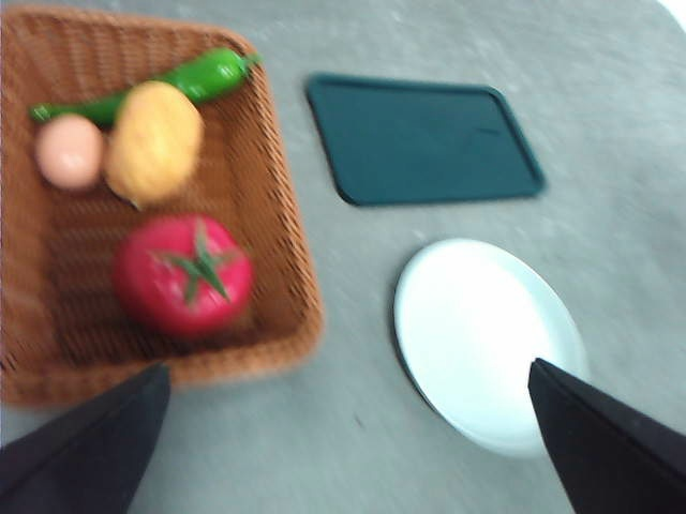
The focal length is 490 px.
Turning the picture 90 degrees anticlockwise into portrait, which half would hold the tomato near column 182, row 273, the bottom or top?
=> bottom
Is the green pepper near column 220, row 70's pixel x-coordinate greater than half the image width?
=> no
